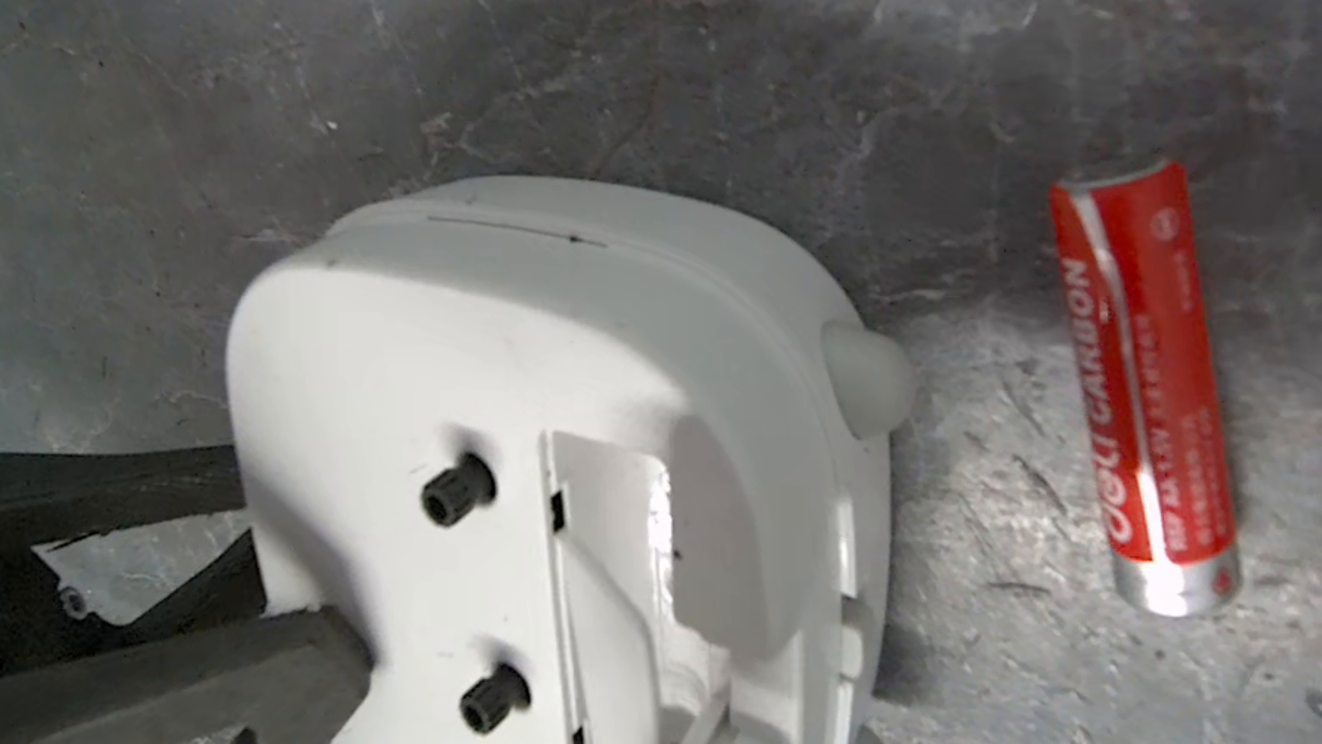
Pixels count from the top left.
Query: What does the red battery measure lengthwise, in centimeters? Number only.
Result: 4.7
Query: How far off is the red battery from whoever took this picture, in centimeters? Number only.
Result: 10.2
